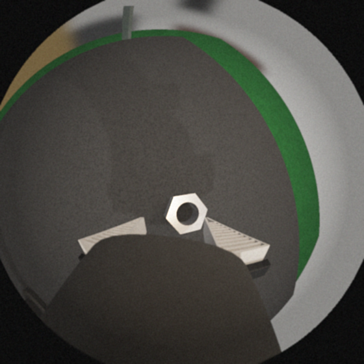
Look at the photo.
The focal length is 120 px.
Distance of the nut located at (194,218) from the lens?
5.1 in
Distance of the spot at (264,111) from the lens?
67.4 in
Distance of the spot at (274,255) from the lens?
7.0 in
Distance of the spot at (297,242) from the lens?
8.4 in
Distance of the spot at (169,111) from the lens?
6.0 in
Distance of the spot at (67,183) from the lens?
4.2 in
